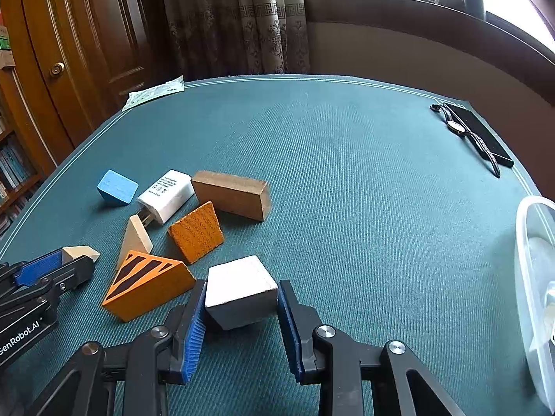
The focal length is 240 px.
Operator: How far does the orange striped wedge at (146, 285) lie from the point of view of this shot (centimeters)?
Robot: Close to 12.5cm.
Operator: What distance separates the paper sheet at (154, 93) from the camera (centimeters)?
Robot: Looks like 45.0cm.
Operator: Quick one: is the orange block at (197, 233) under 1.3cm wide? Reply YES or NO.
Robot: NO
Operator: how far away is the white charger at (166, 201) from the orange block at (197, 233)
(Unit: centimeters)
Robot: It comes to 5.2cm.
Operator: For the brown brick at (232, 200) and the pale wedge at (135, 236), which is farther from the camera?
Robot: The brown brick lies farther out.
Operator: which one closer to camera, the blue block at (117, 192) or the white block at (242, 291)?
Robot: The white block, it seems.
